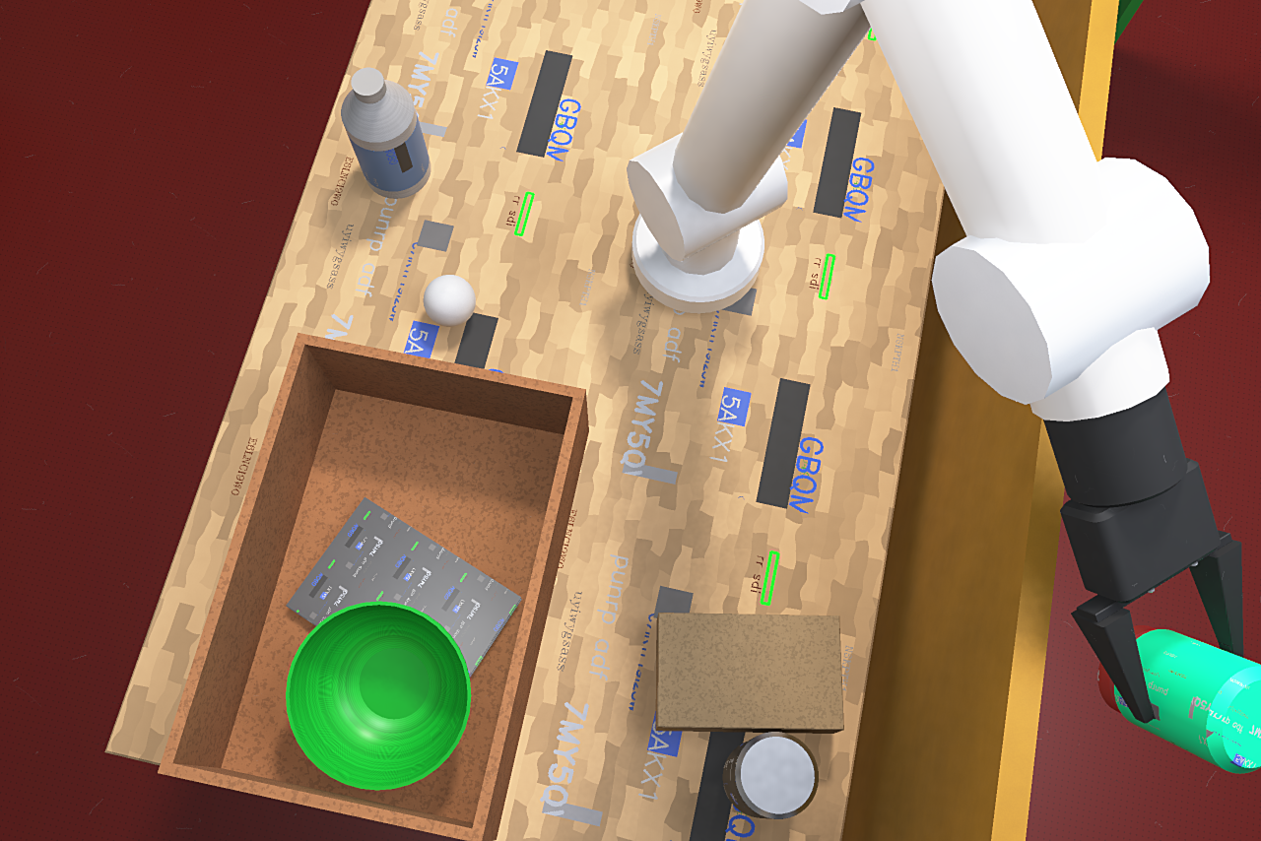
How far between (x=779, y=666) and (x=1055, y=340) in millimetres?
482

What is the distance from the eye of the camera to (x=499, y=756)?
0.920 meters

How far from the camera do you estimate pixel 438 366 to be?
3.355ft

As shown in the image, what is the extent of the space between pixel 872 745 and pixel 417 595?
1.469ft

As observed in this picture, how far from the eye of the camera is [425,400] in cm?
111.3

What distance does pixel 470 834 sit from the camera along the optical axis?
2.959ft

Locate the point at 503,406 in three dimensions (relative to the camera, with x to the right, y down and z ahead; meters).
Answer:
(-0.117, -0.013, 1.080)

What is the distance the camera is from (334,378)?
110.7 cm

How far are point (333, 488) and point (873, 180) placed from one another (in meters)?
0.631

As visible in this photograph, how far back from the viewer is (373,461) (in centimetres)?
111.7

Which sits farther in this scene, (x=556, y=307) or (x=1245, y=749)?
(x=556, y=307)

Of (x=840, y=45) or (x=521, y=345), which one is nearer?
(x=840, y=45)

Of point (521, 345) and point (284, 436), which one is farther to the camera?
point (521, 345)

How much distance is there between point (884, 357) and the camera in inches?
45.61

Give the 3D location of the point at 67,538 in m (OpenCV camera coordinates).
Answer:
(-0.836, 0.175, 1.737)

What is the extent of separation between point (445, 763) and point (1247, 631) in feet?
4.149

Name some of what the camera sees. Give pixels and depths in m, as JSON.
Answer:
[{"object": "box", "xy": [749, 673], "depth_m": 1.007}, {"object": "book", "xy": [406, 577], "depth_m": 1.071}]

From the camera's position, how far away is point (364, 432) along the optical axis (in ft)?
3.693
